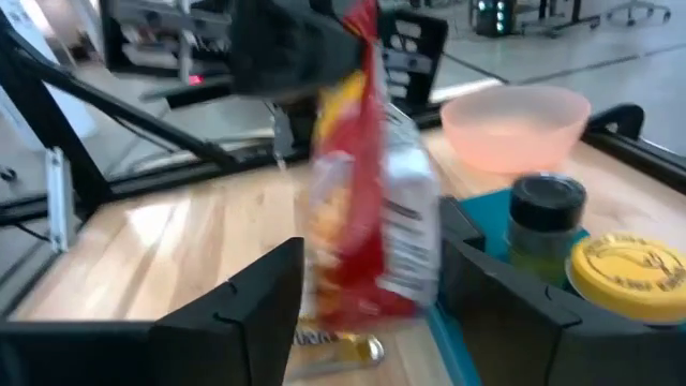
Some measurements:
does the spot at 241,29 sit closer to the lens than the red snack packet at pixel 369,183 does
No

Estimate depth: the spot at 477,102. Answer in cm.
Looks like 50.4 centimeters.

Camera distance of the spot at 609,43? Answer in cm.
Roughly 358.6 centimeters from the viewpoint.

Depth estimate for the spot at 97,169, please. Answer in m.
About 0.552 meters from the camera.

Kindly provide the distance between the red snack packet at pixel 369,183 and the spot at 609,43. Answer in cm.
That's roughly 471.6 centimeters.

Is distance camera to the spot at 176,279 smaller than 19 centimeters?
No

